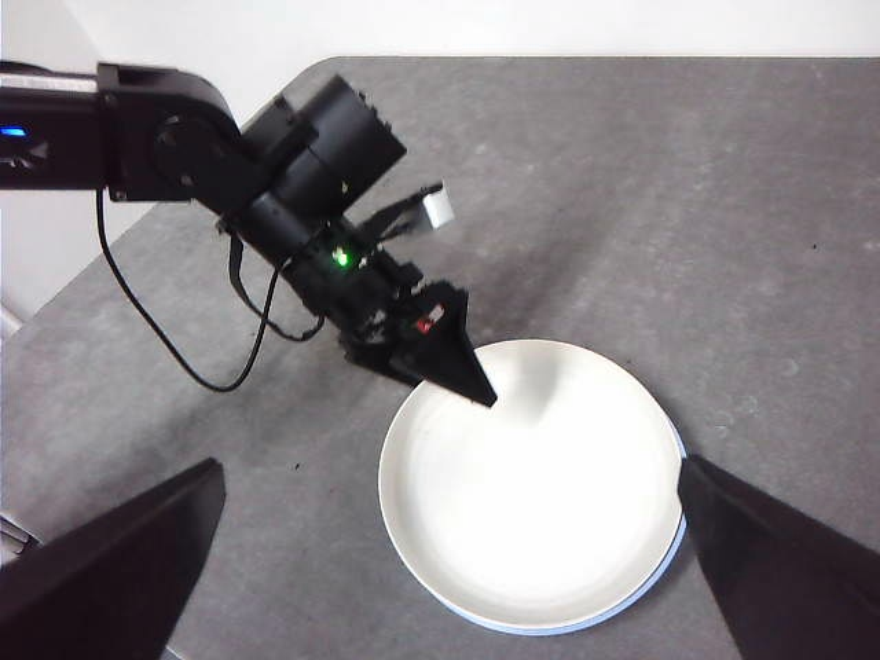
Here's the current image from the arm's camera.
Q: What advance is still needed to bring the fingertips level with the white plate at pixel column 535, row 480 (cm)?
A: 26.3 cm
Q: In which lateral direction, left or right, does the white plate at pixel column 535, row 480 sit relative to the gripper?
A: Right
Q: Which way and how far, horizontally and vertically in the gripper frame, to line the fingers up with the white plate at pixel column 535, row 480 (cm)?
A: Right 5.9 cm and down 18.5 cm
